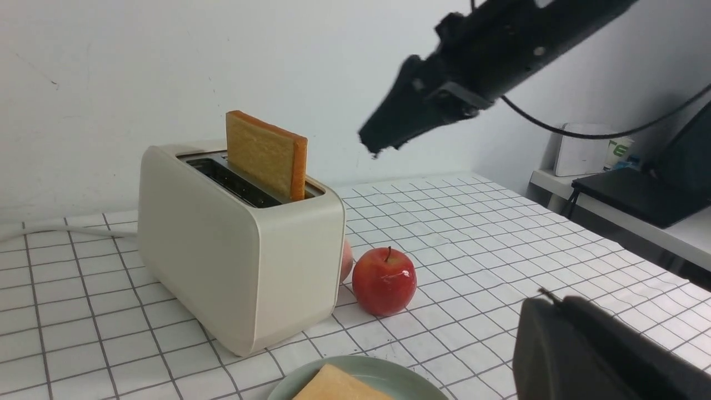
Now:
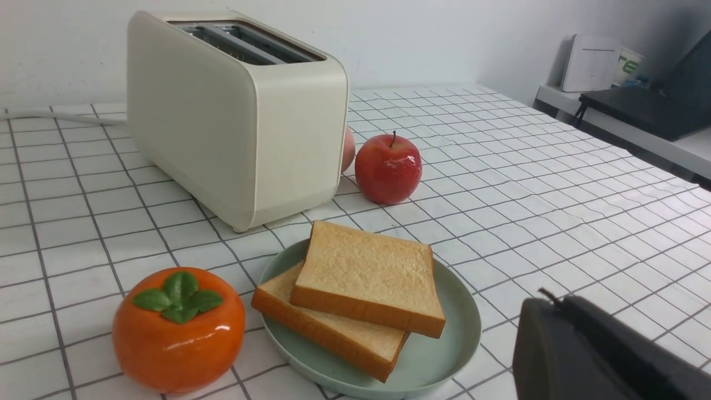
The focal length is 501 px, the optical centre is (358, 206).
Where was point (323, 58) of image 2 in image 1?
[322, 190]
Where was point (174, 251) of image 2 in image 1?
[177, 379]
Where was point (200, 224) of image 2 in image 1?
[202, 347]
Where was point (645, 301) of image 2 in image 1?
out of view
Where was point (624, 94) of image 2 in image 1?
[615, 179]
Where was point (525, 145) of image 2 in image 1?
[518, 241]
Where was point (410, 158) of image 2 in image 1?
[404, 272]
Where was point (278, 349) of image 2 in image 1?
out of view
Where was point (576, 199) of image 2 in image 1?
hidden
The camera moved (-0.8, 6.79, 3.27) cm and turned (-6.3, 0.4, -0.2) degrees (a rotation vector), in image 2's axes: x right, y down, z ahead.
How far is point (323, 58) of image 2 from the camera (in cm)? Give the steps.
Same point in image 1: (322, 190)
Lens distortion: small
Corrected for the turn = (322, 190) rotated by (6.3, -0.4, 0.2) degrees = (318, 134)
Disparity in y = 134 - 58 = 76 px
Pixels from centre = 134 - 206 = -72 px
Depth = (focal length · move down - pixels from centre · move ahead) / disparity = (501 · 6.79 - (-72) · 3.27) / 76 = (3401.79 - (-235.44)) / 76 = 3637.23 / 76 = 47.9 cm
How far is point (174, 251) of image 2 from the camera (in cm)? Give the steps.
Same point in image 1: (177, 379)
Lens distortion: small
Corrected for the turn = (177, 379) rotated by (6.3, -0.4, 0.2) degrees = (178, 319)
Disparity in y = 319 - 251 = 68 px
Pixels from centre = 319 - 206 = 113 px
Depth = (focal length · move down - pixels from centre · move ahead) / disparity = (501 · 6.79 - 113 · 3.27) / 68 = (3401.79 - 369.51) / 68 = 3032.28 / 68 = 44.6 cm
